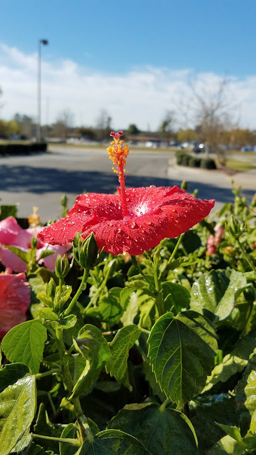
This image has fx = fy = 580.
Prompt: Guess how far the hibiscus petal at pixel (130, 233) is from the lens. Give it in cm. No need to be exact. Leave out the unit.
Response: 41

Prompt: Distance between the flower stem at pixel (69, 386) and point (27, 351) please
Give it in cm. No need to be exact. Leave out the unit.
Response: 5

Prompt: In three-dimensional space, how far apart are the hibiscus petal at pixel (130, 233) and the green leaf at pixel (181, 354)? Give it in cm. No need to be exact. Leave out the unit.
Response: 9

Prompt: does the camera sit more than 18 centimetres from the green leaf at pixel (181, 354)
True or false?
Response: True.

